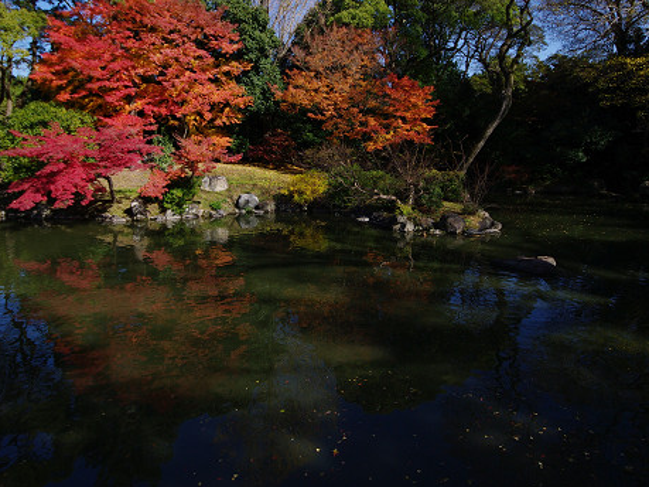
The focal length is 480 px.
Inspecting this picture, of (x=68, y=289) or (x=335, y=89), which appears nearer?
(x=68, y=289)

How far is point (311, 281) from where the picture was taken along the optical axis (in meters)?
8.48

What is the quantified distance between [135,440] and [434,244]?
9131mm

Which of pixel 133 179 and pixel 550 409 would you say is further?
pixel 133 179

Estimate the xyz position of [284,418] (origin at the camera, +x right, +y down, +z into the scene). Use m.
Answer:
(-0.38, 1.57, 4.50)

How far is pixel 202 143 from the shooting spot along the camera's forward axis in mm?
15236

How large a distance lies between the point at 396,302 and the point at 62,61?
12.9m

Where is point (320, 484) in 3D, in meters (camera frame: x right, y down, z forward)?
(-0.05, 1.74, 3.68)

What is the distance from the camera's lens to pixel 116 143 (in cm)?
1247

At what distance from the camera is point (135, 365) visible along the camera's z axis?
525 cm

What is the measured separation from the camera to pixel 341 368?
5.45m

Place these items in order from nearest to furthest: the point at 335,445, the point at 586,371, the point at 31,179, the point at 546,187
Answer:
the point at 335,445, the point at 586,371, the point at 31,179, the point at 546,187

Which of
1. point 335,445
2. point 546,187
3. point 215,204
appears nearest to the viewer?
point 335,445

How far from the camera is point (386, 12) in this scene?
72.2 feet

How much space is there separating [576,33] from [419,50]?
6.86m

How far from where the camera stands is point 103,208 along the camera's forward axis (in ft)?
46.0

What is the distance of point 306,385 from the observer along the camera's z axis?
508 centimetres

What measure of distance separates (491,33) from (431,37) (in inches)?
117

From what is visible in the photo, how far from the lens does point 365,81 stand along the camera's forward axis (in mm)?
17399

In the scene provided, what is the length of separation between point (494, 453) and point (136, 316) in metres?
4.74

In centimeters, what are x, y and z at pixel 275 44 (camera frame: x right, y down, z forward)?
(-220, -877, 2004)

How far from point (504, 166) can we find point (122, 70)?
667 inches

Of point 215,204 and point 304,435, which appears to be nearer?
point 304,435
